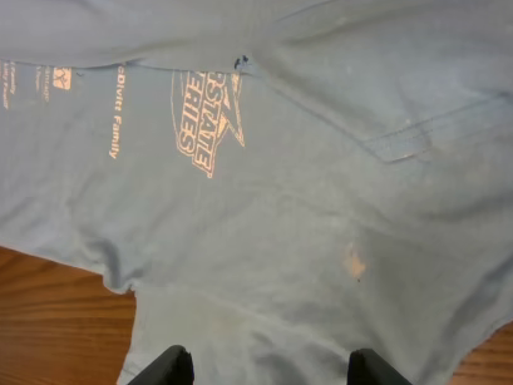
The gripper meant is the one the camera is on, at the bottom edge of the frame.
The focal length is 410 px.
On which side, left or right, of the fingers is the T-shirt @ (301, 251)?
right
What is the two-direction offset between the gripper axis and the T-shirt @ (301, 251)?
right 2.1 centimeters and down 6.3 centimeters
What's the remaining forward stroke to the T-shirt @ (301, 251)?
roughly 17.1 centimeters
